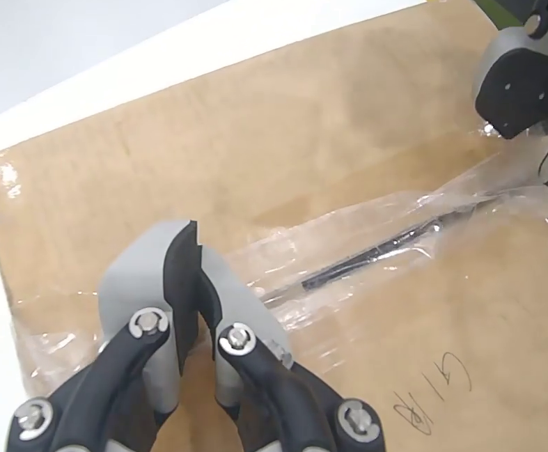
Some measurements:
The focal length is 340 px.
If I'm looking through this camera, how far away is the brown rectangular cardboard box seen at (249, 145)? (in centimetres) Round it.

17

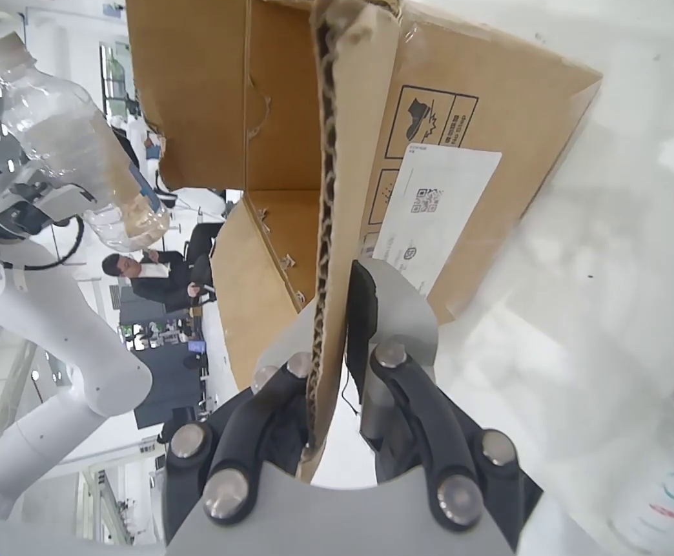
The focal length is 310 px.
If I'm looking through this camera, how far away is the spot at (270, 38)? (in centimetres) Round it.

31

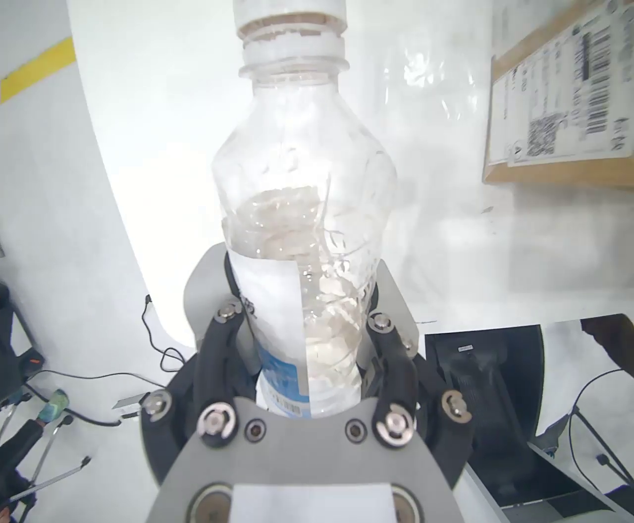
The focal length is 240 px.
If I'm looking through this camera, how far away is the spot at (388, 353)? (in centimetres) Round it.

8

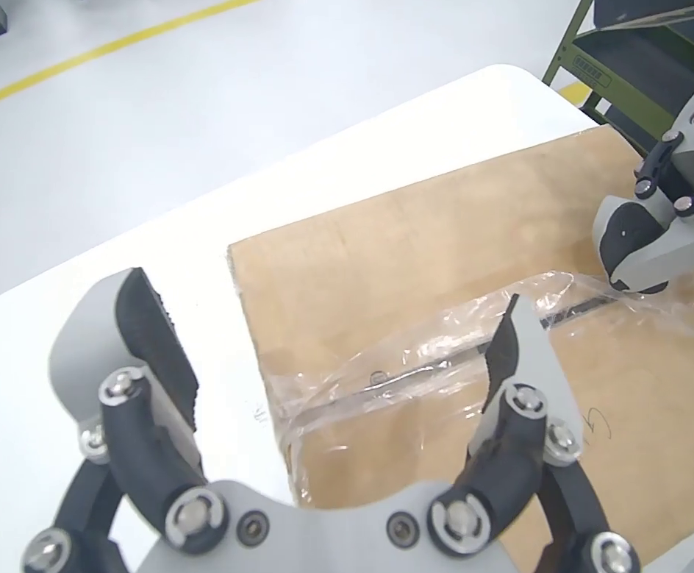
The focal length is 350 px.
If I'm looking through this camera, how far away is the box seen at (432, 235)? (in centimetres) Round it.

24

